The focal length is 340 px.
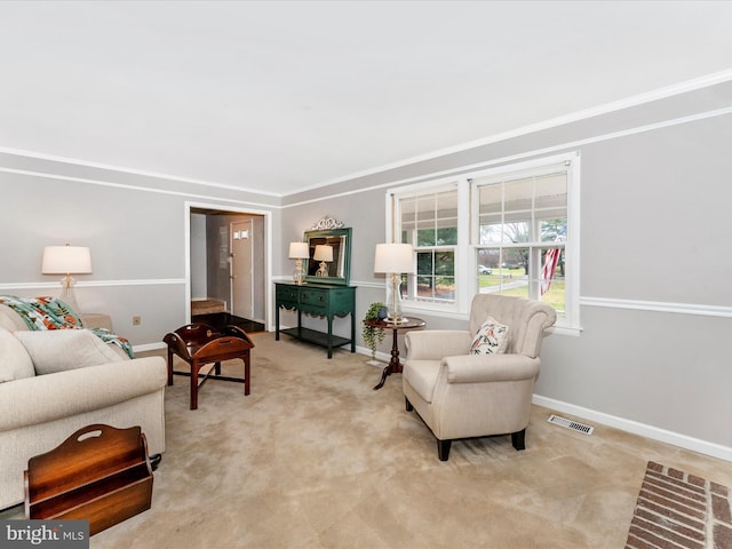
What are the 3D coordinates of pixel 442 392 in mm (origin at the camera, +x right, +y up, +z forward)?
(466, -726, 2111)

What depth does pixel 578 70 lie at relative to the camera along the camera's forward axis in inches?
81.4

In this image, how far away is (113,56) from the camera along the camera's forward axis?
6.30 ft

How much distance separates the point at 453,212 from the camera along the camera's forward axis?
355 cm

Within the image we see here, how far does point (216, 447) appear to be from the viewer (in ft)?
7.27

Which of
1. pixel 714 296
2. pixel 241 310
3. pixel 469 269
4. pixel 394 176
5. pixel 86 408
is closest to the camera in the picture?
pixel 86 408

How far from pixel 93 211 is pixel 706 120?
572 centimetres

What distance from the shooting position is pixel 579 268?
2.66 metres

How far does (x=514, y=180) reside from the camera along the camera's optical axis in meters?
3.09

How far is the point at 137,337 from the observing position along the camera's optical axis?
444 centimetres

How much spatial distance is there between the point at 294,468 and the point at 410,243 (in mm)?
2645

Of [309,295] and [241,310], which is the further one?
[241,310]

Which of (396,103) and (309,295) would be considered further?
(309,295)

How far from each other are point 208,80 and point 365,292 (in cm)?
283

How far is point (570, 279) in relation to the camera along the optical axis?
8.98ft

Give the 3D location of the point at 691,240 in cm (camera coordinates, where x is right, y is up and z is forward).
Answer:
(208, 22, 220)

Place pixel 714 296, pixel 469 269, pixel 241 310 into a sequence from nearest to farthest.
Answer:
pixel 714 296
pixel 469 269
pixel 241 310

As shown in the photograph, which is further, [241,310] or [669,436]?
[241,310]

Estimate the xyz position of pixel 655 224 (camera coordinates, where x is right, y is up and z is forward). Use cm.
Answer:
(196, 34, 232)

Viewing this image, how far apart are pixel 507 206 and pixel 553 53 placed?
1418 mm

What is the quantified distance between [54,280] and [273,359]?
2619 mm

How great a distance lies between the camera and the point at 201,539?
58.6 inches

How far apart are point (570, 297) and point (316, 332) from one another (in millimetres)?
3286
